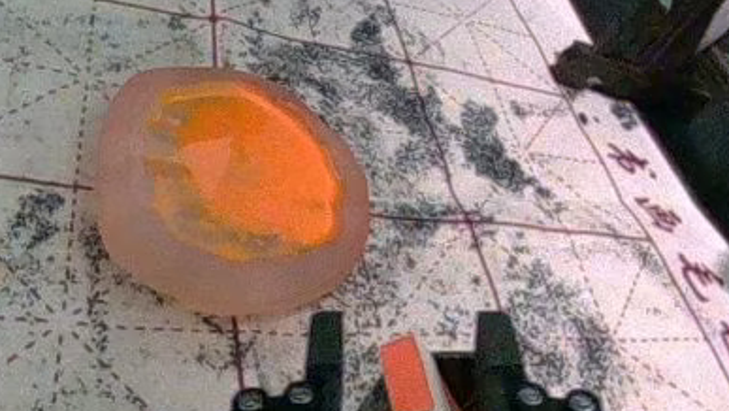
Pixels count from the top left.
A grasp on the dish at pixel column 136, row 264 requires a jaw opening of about four inches.
